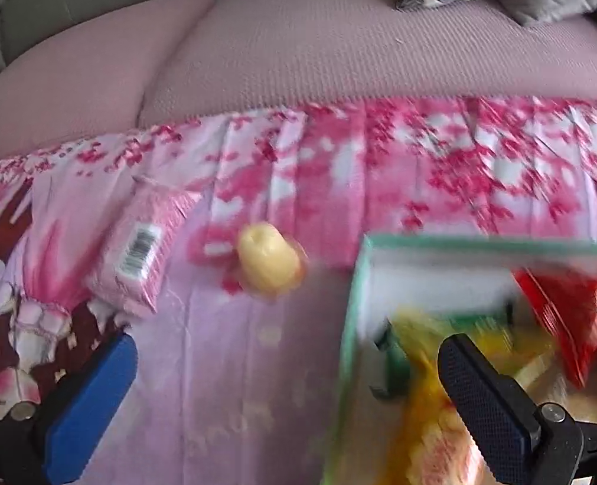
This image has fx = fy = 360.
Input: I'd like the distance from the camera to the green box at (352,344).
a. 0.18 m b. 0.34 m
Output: a
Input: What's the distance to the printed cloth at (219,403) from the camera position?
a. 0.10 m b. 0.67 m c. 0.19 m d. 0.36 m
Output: c
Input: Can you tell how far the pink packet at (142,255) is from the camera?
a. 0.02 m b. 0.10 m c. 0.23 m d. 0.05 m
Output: c
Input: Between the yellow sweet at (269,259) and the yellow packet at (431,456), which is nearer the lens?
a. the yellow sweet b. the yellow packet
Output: b
